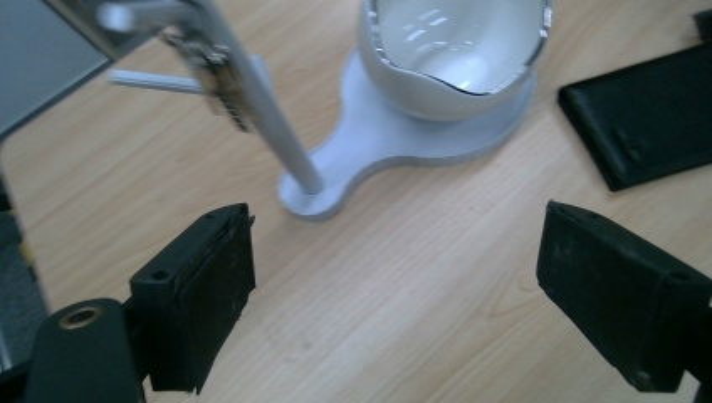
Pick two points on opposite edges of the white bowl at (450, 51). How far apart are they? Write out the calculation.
Real size ≈ 11.4 cm
Edges: (363, 60), (534, 60)
Apparent size = 534 − 363 = 171 px
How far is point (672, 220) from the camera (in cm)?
25.0
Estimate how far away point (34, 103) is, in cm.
115.5
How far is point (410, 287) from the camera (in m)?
0.264
